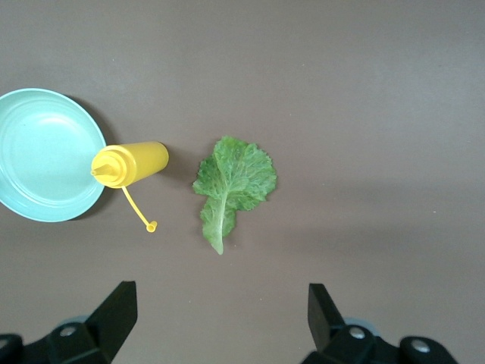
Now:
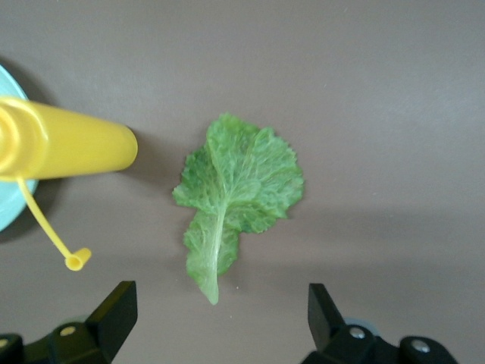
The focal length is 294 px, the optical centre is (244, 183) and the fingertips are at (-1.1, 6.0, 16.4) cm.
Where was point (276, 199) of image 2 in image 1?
[259, 189]
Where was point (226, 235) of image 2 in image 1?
[227, 212]
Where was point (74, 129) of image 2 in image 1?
[142, 155]
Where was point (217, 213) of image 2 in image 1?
[221, 198]
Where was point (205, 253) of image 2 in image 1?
[214, 223]
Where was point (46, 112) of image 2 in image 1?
[131, 148]
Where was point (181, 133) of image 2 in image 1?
[197, 147]
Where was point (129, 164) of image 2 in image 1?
[163, 167]
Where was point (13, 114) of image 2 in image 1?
[121, 155]
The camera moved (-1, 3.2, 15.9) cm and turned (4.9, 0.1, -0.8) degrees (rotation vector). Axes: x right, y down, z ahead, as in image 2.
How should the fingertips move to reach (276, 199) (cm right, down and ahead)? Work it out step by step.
Same point in image 1: (259, 189)
Lens distortion: small
With the camera's turn undone = (259, 189) rotated by (-4.9, -0.1, 0.8) degrees = (258, 214)
Disparity in x = 258 - 276 = -18 px
Pixels from centre = 258 - 244 = 14 px
Depth = (focal length * move right - pixels from centre * move ahead) / disparity = (294 * (-1) - 14 * 15.9) / (-18) = (-294 - 222.6) / (-18) = -516.6 / (-18) = 28.7 cm
Right of the camera = (x - centre x) * depth / focal length = (276 - 244) * 28.7 / 294 = 3.1 cm
Down from the camera = (y - centre y) * depth / focal length = (199 - 183) * 28.7 / 294 = 1.6 cm
From the fingertips = (right, down, depth) - fingertips = (3.1, 1.6, 28.7) - (-1.1, 6.0, 16.4) = (4.2, -4.4, 12.3) cm
Between the fingers? no
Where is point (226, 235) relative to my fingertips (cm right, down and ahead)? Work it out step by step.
Same point in image 1: (227, 212)
Lens distortion: small
With the camera's turn undone = (227, 212) rotated by (-4.9, -0.1, 0.8) degrees = (226, 237)
Disparity in y = 237 - 235 = 2 px, too small to triangulate
Estimated depth ≈ 28.9 cm
Right of the camera = (x - centre x) * depth / focal length = (226 - 244) * 28.9 / 294 = -1.8 cm
Down from the camera = (y - centre y) * depth / focal length = (235 - 183) * 28.9 / 294 = 5.1 cm
From the fingertips = (right, down, depth) - fingertips = (-1.8, 5.1, 28.9) - (-1.1, 6.0, 16.4) = (-0.7, -0.9, 12.5) cm
Between the fingers? no
